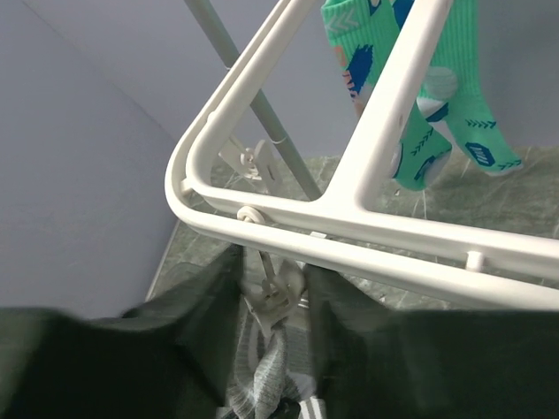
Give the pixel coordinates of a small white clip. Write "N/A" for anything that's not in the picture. [275, 296]
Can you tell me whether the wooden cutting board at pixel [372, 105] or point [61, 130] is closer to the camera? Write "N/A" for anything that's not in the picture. N/A
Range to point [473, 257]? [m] 0.095 m.
